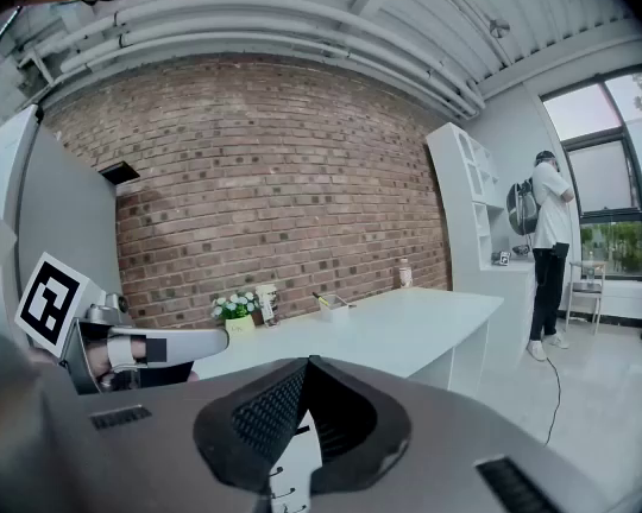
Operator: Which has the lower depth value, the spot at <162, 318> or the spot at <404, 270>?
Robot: spot at <162, 318>
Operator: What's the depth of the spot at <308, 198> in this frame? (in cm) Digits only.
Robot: 92.0
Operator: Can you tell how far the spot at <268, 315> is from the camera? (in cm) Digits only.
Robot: 69.7
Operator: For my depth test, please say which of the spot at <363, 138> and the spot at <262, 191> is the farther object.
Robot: spot at <363, 138>
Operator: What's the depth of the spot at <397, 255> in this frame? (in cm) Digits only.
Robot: 114.5
